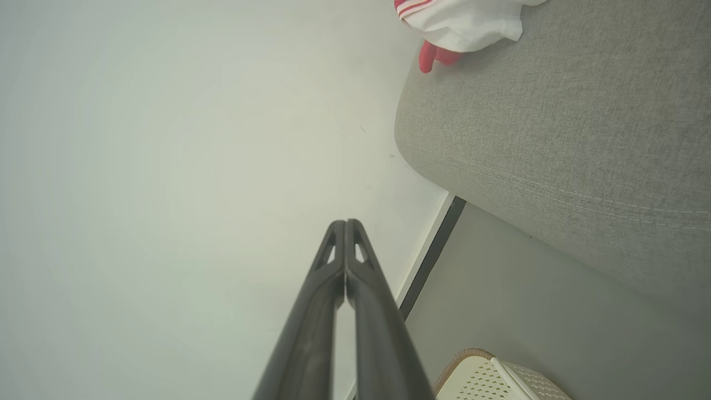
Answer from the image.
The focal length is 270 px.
**Question:** How far does the surface at x=533, y=14 lie from the point of view of this shot?
(A) 5.5 in
(B) 18.0 in
(C) 8.2 in
(D) 12.1 in
**Answer:** C

**Question:** which is nearer, the surface at x=376, y=181 or the surface at x=460, y=151
(A) the surface at x=460, y=151
(B) the surface at x=376, y=181
**Answer:** A

**Question:** Estimate how far from the lens the surface at x=431, y=281 is.
(A) 29.5 in
(B) 64.8 in
**Answer:** A

